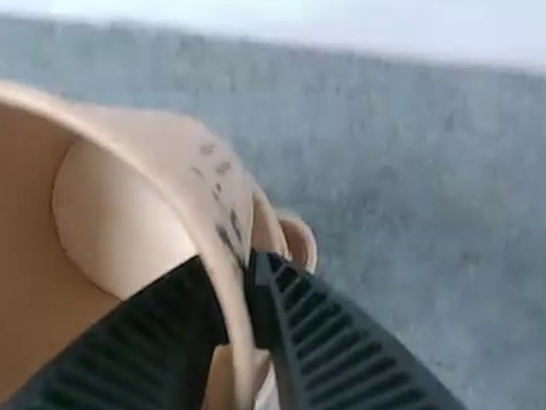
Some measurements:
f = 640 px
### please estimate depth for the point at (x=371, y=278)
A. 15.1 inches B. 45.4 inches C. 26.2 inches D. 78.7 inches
A

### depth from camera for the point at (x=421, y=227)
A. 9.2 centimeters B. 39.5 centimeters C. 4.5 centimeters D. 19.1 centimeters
B

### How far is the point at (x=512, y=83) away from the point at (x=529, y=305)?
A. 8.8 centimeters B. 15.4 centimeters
B

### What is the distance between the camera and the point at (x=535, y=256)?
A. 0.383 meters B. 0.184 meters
A

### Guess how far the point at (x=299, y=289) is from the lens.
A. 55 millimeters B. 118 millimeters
B

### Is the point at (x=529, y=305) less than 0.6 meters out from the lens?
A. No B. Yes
B

